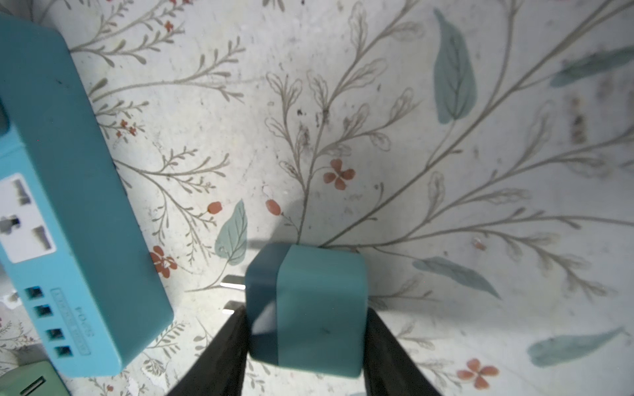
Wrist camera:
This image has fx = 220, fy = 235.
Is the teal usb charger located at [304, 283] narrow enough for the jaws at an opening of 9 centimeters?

Yes

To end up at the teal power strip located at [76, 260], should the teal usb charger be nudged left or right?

Left

